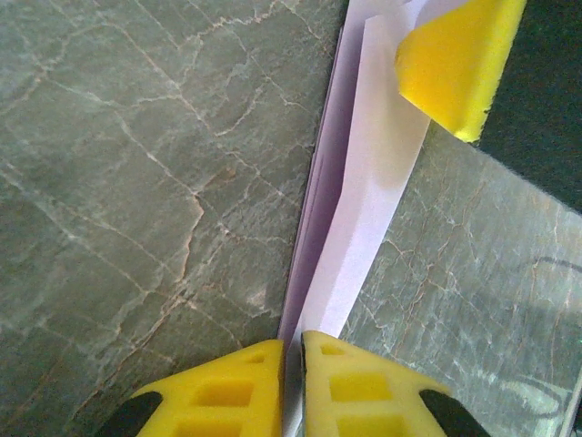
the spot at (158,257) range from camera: 7.6 cm
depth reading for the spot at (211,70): 8.2 cm
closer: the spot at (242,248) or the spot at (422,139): the spot at (242,248)
